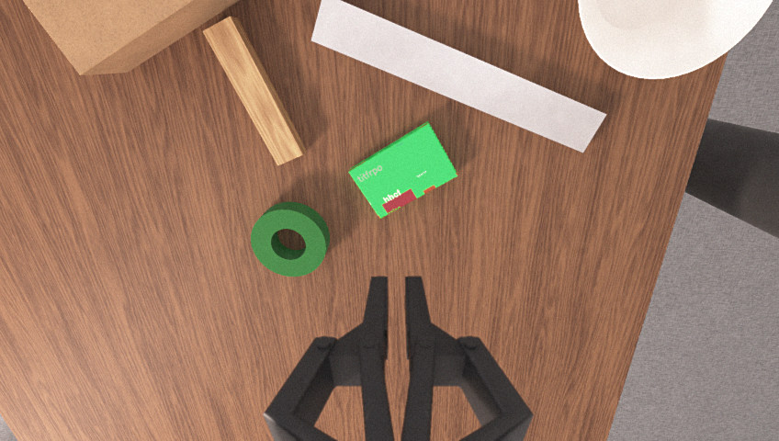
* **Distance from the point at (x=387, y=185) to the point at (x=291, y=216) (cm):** 8.8 centimeters
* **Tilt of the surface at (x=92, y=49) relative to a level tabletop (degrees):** 0 degrees
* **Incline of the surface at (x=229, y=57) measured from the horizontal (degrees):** 0 degrees
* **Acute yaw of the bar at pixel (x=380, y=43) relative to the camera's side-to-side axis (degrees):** 21 degrees
